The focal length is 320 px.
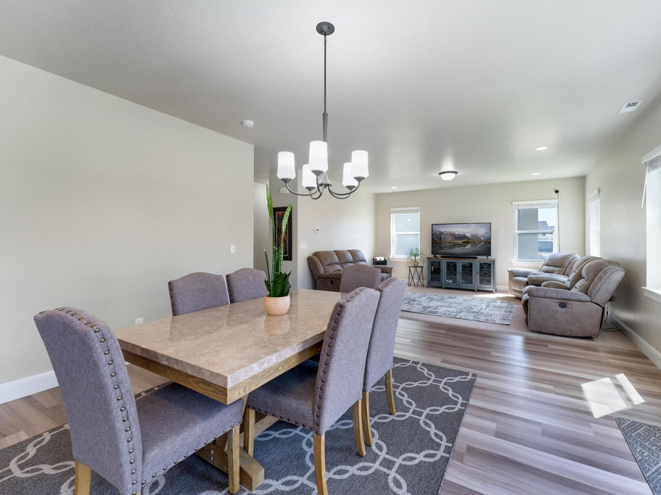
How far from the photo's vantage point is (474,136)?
12.8 feet

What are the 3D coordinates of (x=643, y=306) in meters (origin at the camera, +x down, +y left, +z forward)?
(0.63, -3.38, 3.30)

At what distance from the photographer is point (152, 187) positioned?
323 cm

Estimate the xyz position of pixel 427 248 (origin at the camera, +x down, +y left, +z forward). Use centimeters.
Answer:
(4, -258, 827)

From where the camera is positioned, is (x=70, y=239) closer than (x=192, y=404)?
No

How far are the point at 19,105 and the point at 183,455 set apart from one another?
283 cm

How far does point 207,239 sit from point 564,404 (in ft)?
12.2

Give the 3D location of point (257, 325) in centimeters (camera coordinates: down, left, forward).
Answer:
(43, 40, 179)

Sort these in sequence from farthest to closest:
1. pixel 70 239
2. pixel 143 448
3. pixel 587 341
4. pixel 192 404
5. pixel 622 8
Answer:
pixel 587 341 → pixel 70 239 → pixel 622 8 → pixel 192 404 → pixel 143 448

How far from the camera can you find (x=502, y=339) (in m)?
3.77

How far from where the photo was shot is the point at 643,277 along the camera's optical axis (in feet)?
10.7

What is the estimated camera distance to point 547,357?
3191 millimetres

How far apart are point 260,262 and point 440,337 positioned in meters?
4.11

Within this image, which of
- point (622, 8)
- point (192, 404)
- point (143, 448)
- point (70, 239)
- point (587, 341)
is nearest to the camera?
point (143, 448)

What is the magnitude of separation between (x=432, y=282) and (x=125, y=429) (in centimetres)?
736

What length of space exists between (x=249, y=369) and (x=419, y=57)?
90.5 inches

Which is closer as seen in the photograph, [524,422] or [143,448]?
[143,448]

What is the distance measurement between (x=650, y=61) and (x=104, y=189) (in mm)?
4481

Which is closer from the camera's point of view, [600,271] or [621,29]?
[621,29]

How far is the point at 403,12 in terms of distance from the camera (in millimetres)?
1802

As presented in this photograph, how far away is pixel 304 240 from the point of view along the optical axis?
5.95 m

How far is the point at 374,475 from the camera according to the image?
163 cm

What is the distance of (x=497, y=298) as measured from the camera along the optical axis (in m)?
6.22
